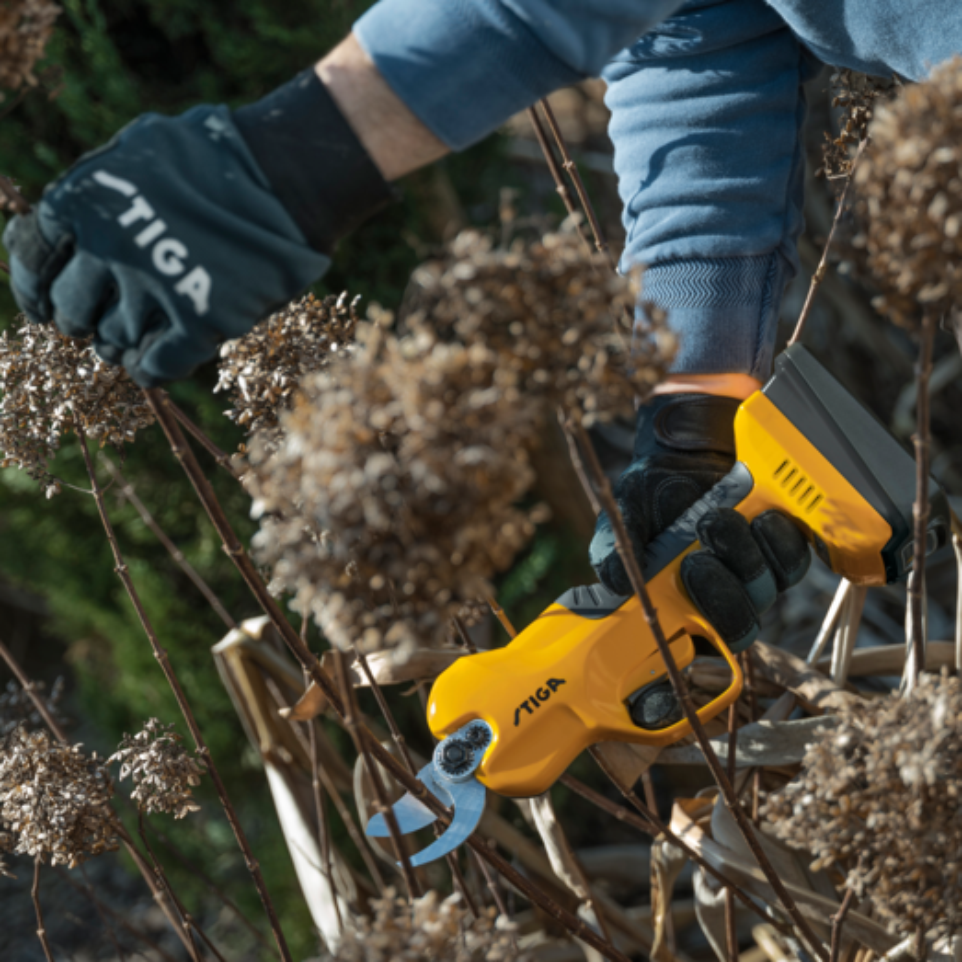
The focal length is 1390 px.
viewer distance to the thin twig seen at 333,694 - 57.9 cm
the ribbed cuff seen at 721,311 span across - 7.5 cm
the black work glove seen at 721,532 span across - 12.6 cm
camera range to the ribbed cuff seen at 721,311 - 73.9 cm
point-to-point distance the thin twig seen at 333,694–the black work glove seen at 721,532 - 20.7 cm
